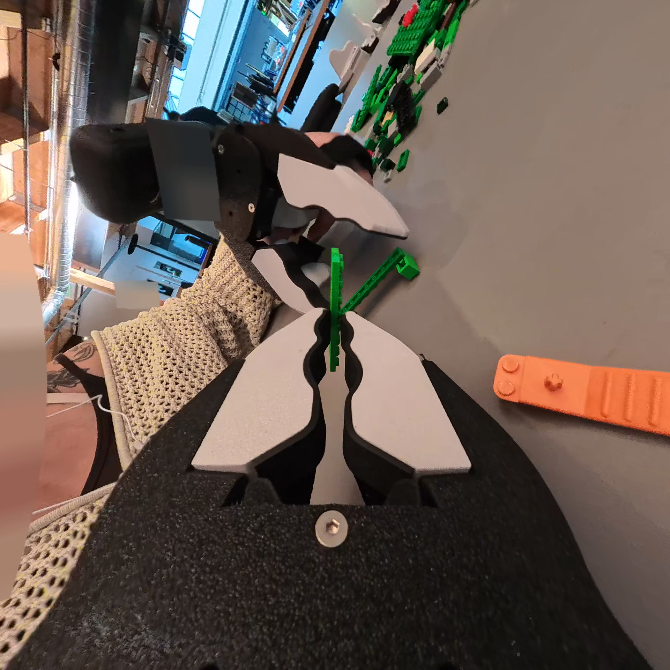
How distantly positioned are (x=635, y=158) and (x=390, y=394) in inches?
4.59

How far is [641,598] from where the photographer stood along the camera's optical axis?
6.6cm

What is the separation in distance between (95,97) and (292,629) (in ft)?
18.853

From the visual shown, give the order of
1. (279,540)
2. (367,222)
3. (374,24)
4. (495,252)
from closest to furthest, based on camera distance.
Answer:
(279,540) → (495,252) → (367,222) → (374,24)

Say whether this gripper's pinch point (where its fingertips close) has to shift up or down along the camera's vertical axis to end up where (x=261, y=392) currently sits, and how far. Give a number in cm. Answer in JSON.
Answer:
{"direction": "down", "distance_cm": 2.6}

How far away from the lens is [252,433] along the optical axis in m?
0.070

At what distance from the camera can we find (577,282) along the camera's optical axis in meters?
0.098

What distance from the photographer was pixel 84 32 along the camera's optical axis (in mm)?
3120

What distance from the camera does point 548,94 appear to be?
133 millimetres

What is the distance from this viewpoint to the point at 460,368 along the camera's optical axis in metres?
0.124

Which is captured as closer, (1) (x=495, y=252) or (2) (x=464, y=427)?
(2) (x=464, y=427)

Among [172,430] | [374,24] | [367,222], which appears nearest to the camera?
[172,430]

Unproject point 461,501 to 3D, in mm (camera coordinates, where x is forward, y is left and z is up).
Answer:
(57, -26, -34)

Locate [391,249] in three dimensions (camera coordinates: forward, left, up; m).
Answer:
(0.202, -0.040, 0.061)

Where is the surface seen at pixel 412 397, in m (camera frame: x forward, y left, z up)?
(0.081, -0.022, -0.018)

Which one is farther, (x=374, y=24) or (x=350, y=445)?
(x=374, y=24)

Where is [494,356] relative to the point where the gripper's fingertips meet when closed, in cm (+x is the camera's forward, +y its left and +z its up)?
(-3.0, -6.5, -1.8)

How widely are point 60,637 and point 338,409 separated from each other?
158 mm

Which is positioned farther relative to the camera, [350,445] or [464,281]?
[464,281]

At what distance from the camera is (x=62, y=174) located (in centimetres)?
383.2

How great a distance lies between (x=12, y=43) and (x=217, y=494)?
5.582m

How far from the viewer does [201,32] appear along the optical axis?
4814 millimetres

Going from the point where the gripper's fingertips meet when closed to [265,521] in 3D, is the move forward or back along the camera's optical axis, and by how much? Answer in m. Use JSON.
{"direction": "back", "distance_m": 0.093}

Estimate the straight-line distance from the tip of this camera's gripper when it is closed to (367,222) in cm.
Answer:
5.9

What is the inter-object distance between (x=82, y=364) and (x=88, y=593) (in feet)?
1.167

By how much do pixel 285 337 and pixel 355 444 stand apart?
1.96 inches

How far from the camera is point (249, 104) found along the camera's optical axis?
3.701 metres
